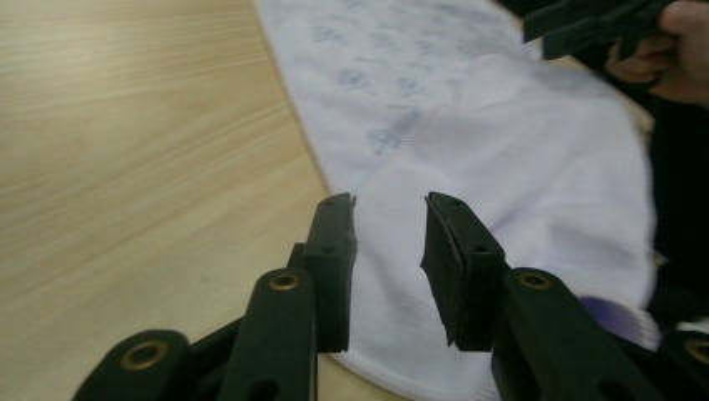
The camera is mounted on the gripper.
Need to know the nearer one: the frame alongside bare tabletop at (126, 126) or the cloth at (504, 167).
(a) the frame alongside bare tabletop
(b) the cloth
(a)
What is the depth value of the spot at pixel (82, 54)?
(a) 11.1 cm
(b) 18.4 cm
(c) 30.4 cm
(b)
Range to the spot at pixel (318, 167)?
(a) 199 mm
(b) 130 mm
(a)
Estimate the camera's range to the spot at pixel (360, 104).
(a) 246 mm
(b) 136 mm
(a)
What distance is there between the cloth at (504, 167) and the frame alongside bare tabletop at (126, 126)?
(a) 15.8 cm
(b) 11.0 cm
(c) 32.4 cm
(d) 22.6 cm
(d)
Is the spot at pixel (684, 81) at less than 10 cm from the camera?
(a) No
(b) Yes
(a)
